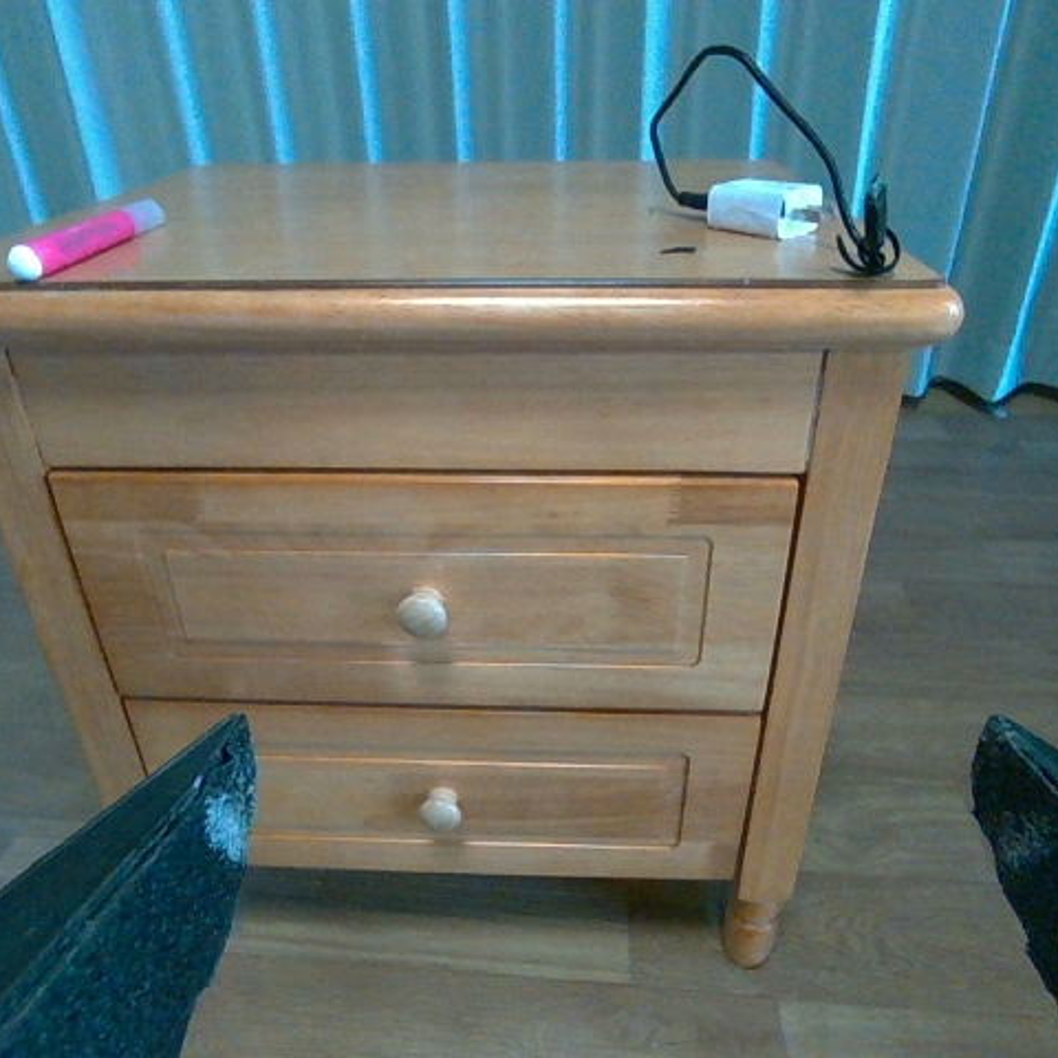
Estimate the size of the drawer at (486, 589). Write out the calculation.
Physical size ≈ 37.0 cm
Opposite edges: (83, 583), (781, 595)
Size in pixels = √((781 - 83)² + (595 - 583)²) = 698 px
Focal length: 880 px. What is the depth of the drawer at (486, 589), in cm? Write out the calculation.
Distance = focal length · physical size / size in pixels = 880 · 37.0 / 698 = 46.6 cm
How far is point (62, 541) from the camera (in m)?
0.456
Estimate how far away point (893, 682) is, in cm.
89.0
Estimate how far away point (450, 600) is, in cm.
46.1
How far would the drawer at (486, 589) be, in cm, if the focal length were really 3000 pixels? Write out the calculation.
Distance = focal length · physical size / size in pixels = 3000 · 37.0 / 698 = 159.0 cm
